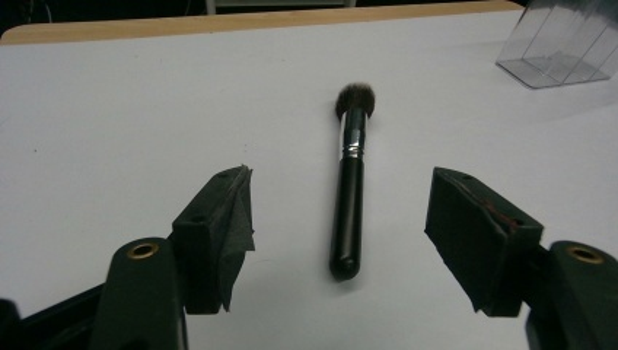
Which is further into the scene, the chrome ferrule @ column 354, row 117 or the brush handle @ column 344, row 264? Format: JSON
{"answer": "chrome ferrule"}
